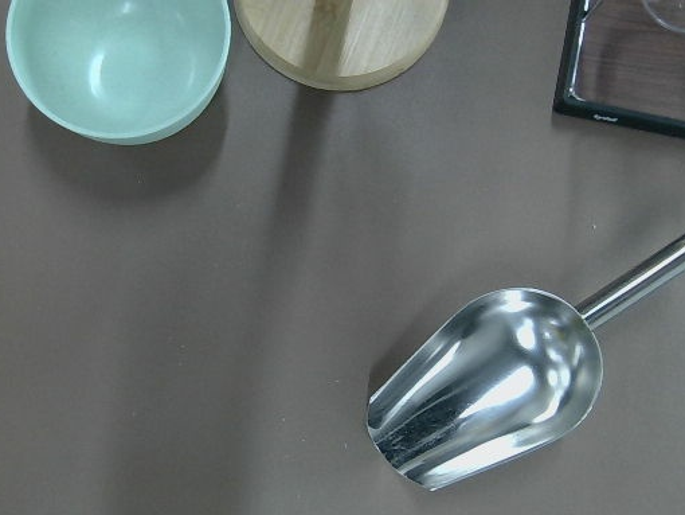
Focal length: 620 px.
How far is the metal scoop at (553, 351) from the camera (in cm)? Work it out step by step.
Physical size ≈ 8.6 cm
Edge pixels: (526, 288), (582, 420)
Size in pixels = √((582 - 526)² + (420 - 288)²) = 143 px
Distance = focal length × physical size / size in pixels = 620 × 8.6 / 143 = 37.3 cm
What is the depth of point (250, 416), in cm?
41.0
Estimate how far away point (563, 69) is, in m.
0.425
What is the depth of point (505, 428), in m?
0.387
